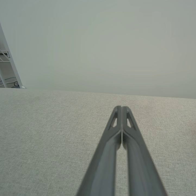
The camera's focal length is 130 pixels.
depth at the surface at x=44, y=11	25 inches.
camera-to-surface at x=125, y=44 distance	24 inches.
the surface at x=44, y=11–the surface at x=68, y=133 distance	24 inches.
